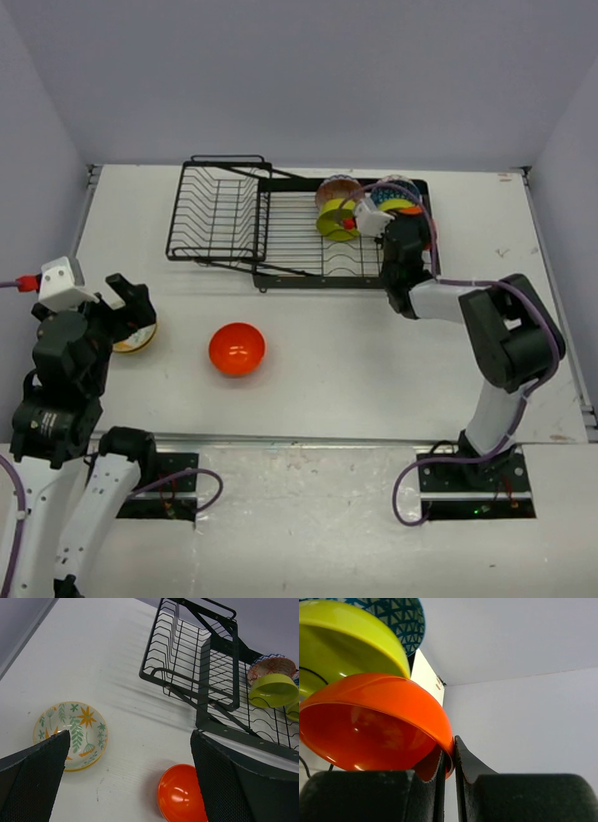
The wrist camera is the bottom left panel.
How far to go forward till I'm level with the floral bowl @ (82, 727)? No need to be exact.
6 in.

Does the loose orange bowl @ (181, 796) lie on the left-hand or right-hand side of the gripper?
Right.

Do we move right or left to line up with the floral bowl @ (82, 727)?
Left.

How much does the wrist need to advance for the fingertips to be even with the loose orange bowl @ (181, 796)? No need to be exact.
2 in.

